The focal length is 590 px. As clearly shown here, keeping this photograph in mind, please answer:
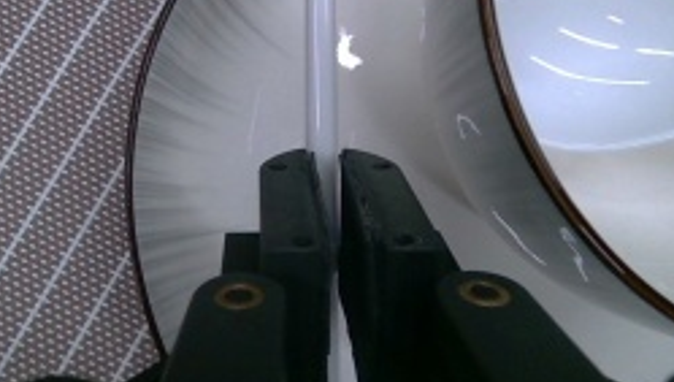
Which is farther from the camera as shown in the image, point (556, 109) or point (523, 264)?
point (523, 264)

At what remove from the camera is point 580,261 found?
0.313 ft

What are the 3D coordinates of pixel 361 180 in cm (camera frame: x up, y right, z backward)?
(0.2, 0.3, -9.1)

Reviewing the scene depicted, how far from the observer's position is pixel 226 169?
0.140 meters

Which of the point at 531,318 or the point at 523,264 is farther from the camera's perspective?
the point at 523,264

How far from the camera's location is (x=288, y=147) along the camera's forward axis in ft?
0.485

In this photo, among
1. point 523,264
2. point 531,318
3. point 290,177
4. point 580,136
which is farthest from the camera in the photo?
point 523,264

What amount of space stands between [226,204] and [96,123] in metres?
0.040

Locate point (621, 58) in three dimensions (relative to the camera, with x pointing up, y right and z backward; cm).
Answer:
(3.0, 6.3, -13.6)

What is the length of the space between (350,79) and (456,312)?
0.094 meters

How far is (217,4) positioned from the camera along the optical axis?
0.427 ft

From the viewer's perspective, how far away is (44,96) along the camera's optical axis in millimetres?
141

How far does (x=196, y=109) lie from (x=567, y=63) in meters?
0.084

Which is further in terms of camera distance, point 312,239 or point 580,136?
point 580,136

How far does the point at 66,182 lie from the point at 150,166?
0.036 m

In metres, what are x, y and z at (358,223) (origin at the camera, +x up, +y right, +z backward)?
(-0.004, 0.003, -0.084)

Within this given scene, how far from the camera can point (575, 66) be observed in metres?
0.137

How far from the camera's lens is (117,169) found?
0.144 m

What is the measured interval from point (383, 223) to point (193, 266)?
6.6 cm

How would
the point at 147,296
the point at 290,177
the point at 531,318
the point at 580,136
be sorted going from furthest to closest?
the point at 580,136 → the point at 147,296 → the point at 290,177 → the point at 531,318

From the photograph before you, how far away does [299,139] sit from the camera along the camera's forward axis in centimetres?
14.9

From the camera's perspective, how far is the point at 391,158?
154mm

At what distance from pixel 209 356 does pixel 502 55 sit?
0.058 meters
